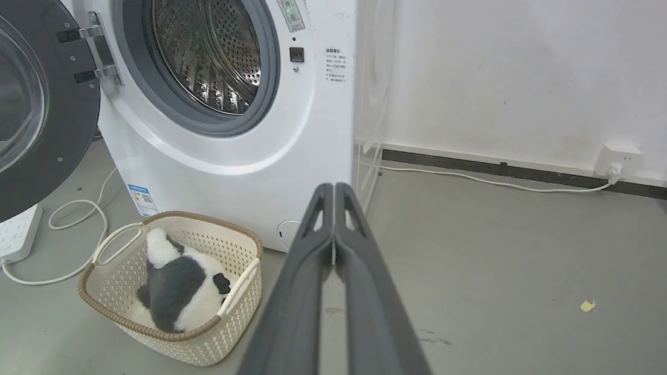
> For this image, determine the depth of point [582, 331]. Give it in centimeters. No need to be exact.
Point [582, 331] sits about 59 centimeters away.
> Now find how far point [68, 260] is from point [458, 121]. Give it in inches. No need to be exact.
Estimated: 46 inches.
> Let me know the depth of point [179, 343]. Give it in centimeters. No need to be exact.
About 45 centimeters.
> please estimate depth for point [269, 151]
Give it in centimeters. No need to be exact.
It's roughly 57 centimeters from the lens.
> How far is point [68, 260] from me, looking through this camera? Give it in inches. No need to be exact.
Somewhere near 29 inches.
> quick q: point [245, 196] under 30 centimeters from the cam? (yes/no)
no
